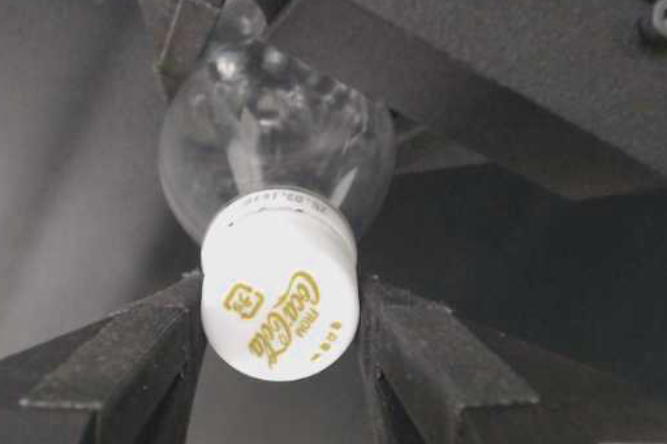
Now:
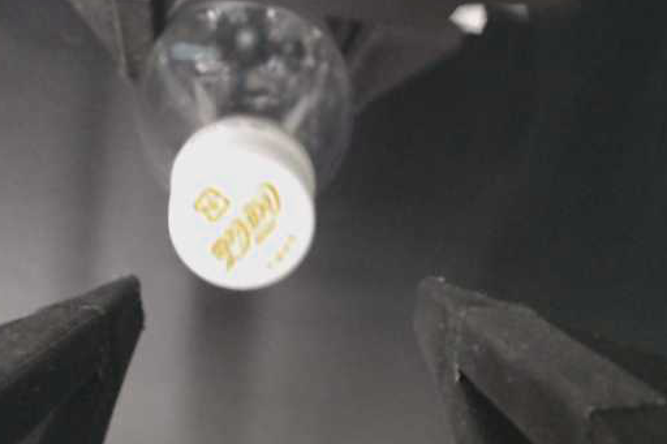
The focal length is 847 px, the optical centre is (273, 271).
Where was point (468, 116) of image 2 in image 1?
[466, 200]
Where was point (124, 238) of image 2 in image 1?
[86, 214]
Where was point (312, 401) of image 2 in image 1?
[223, 426]
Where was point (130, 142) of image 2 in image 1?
[124, 120]
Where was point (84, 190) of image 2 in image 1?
[59, 153]
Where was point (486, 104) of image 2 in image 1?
[487, 194]
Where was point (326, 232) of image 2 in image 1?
hidden
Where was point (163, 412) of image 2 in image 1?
hidden
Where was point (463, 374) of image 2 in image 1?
on the gripper
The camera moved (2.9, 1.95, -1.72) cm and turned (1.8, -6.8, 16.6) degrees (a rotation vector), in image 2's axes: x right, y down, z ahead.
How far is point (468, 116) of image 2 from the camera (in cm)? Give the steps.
In image 1: (466, 200)
Lens distortion: small
Without the rotation = (466, 200) rotated by (-1.8, 6.8, -16.6) degrees = (547, 156)
Parallax in x = 547 - 468 = 79 px
Pixels from centre = 547 - 273 = 274 px
Depth = (focal length · move right - pixels from centre · move ahead) / parallax = (847 · 2.9 - 274 · (-1.72)) / 79 = (2456.3 - (-471.28)) / 79 = 2927.58 / 79 = 37.1 cm
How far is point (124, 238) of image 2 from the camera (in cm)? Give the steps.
In image 1: (86, 214)
Lens distortion: small
Without the rotation = (86, 214) rotated by (-1.8, 6.8, -16.6) degrees = (183, 282)
Parallax in x = 183 - 124 = 59 px
Pixels from centre = 183 - 273 = -90 px
Depth = (focal length · move right - pixels from centre · move ahead) / parallax = (847 · 2.9 - (-90) · (-1.72)) / 59 = (2456.3 - 154.8) / 59 = 2301.5 / 59 = 39.0 cm
